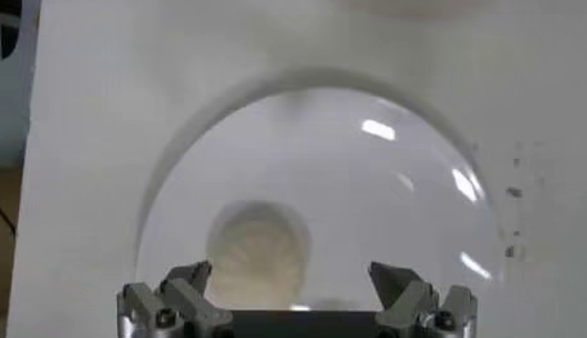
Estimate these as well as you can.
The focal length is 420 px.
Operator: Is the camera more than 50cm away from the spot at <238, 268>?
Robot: No
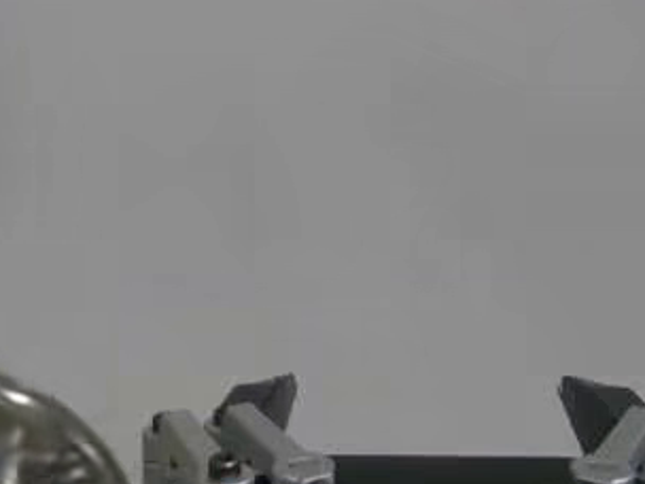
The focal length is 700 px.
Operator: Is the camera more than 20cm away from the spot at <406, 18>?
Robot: Yes
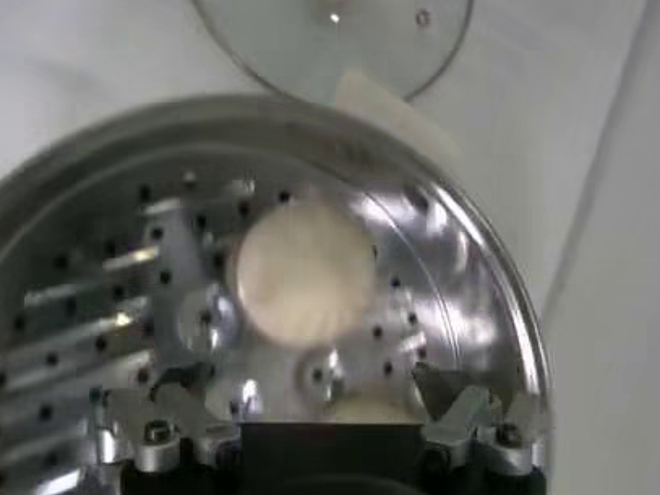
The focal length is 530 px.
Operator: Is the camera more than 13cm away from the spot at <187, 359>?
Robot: Yes
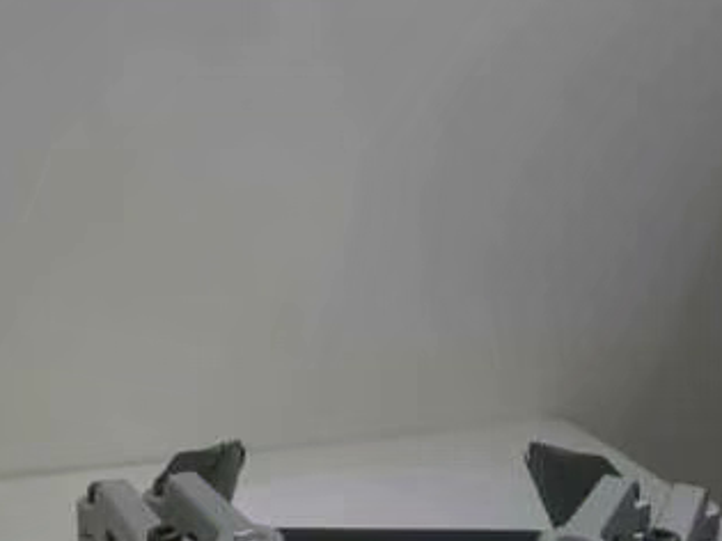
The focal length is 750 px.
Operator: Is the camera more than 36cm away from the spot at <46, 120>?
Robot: Yes
